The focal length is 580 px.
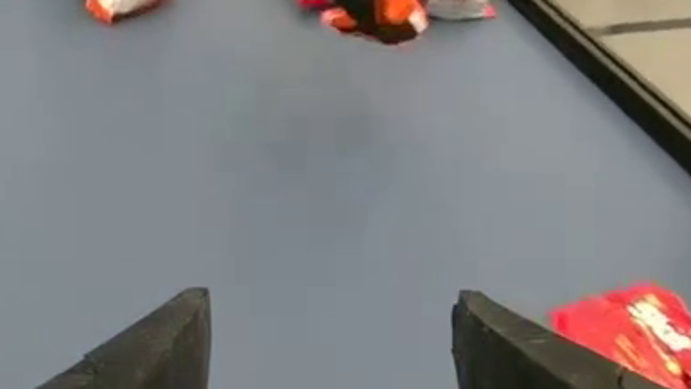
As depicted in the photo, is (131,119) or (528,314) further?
(131,119)

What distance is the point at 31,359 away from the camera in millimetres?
250

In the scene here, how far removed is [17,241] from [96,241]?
1.67 inches

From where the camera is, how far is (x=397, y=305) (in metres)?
0.301

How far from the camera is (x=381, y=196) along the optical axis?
355 millimetres

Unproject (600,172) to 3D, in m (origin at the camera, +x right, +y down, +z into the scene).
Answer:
(0.164, -0.014, 0.398)

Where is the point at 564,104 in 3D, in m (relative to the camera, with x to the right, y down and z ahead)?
(0.159, -0.066, 0.448)

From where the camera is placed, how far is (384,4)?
477mm

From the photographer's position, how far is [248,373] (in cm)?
26.2

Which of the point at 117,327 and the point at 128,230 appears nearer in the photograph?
the point at 117,327

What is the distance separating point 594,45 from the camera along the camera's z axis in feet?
1.593

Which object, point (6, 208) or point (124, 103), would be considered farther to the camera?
point (124, 103)

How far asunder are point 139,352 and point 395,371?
21.7cm

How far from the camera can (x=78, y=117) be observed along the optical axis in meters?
0.371

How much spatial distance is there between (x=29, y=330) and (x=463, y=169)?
26.9 centimetres

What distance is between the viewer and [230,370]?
0.262m

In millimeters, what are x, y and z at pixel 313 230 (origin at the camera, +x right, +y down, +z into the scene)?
(-19, 21, 330)

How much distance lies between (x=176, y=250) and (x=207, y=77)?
0.162 meters

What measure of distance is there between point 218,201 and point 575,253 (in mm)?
206

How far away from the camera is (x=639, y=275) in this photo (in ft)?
1.111

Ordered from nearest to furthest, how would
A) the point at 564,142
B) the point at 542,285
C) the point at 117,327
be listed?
1. the point at 117,327
2. the point at 542,285
3. the point at 564,142

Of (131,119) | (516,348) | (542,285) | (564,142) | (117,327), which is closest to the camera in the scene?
(516,348)
